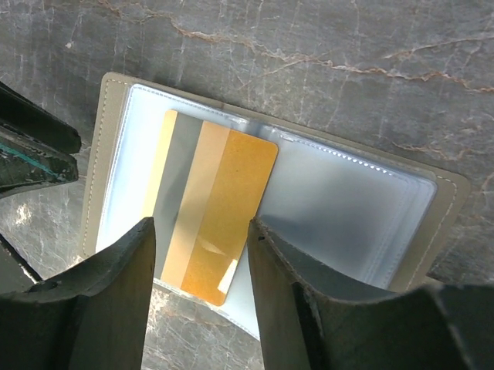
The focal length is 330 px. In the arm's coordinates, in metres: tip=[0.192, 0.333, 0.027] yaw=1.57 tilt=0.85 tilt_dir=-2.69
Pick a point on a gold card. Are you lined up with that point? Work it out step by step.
Gold card: at (212, 167)
Going straight down, the gripper lands at: (209, 219)
Offset right in the image ~ 0.002 m
Offset up in the image ~ 0.025 m
Image right, in the arm's axes = (cos(yaw), sin(yaw)) = (cos(1.57), sin(1.57)) = (0.001, 1.000)
Image up, in the arm's axes = (-sin(yaw), cos(yaw)) = (-1.000, 0.001)
Move = offset right * image right + offset up * image up = 0.002 * (0.001, 1.000) + 0.025 * (-1.000, 0.001) = (-0.025, 0.002) m
New position = tip + move = (0.192, 0.333) + (-0.025, 0.002) = (0.167, 0.335) m
Length of the move = sqrt((-0.025)**2 + 0.002**2) = 0.025 m
Lined up (within 0.02 m)? 0.025 >= 0.02, so no
